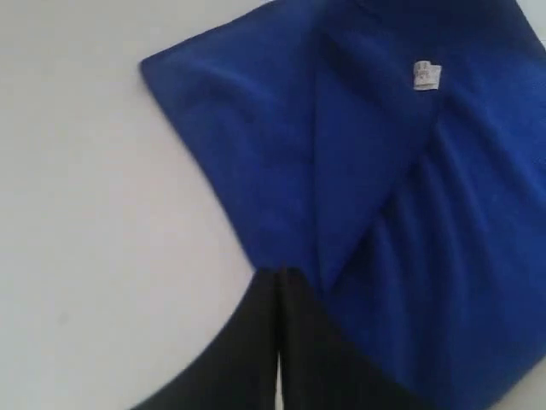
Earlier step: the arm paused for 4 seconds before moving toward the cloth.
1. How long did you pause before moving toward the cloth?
I paused for 4 seconds.
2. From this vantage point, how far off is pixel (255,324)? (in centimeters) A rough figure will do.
9
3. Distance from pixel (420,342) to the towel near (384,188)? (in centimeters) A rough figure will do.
10
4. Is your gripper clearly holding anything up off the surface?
No, the gripper is over the edge of the blue cloth and may be touching it, but it isn't clearly lifting anything.
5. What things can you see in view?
I can see a blue cloth with a small white tag, a pale surface under it, and the dark tip of my gripper.
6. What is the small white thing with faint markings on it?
It looks like a label or tag on the blue cloth.
